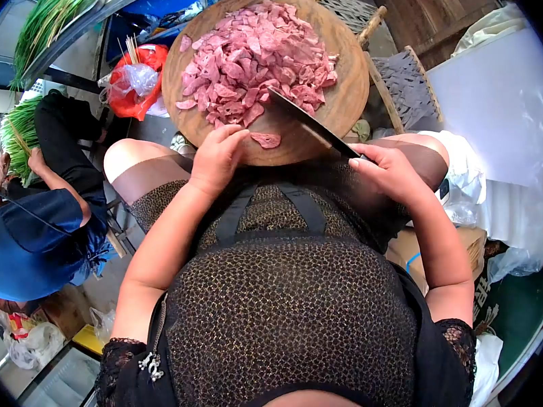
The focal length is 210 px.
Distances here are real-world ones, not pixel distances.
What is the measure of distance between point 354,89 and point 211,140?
320mm

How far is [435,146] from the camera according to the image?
324 mm

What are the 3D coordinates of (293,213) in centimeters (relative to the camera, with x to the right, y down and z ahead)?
(3.3, 1.5, 31.6)

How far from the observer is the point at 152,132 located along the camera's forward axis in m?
0.76

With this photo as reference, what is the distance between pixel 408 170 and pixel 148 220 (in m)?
0.45

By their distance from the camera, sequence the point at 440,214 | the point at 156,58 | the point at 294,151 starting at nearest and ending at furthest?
the point at 440,214, the point at 294,151, the point at 156,58

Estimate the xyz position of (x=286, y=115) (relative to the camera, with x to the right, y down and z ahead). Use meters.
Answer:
(0.032, -0.178, 0.395)

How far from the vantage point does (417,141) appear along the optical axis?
356 mm

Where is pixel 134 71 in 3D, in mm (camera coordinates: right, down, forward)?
(-411, -399, 435)

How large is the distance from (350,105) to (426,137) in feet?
0.64

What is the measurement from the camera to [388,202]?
0.38m

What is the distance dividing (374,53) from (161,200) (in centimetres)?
100.8

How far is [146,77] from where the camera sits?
19.04 inches

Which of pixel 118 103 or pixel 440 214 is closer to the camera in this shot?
pixel 440 214

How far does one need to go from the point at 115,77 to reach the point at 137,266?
0.65 m

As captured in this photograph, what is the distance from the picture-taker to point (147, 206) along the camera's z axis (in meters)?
0.34

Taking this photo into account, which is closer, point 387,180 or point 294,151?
point 387,180

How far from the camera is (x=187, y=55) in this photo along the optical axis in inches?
14.36

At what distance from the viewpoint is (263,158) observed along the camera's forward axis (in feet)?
1.36

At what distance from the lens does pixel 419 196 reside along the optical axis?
24.4cm

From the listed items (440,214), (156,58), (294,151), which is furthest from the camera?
(156,58)

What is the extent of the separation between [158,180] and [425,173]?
0.52 metres
